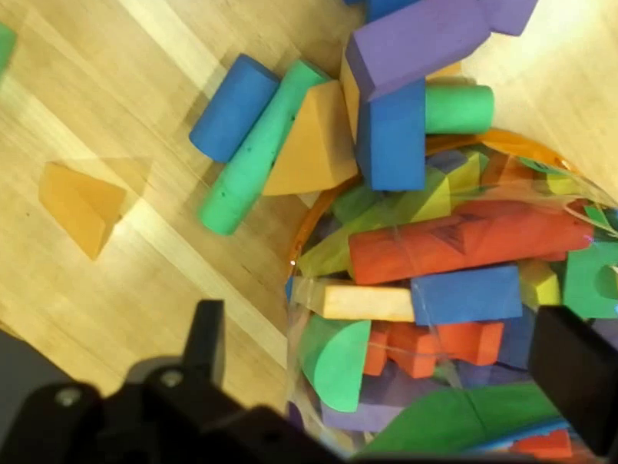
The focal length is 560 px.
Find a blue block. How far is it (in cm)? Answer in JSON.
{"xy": [250, 83], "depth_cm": 41.9}
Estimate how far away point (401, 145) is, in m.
0.37
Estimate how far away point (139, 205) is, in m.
0.50
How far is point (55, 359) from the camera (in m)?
0.58
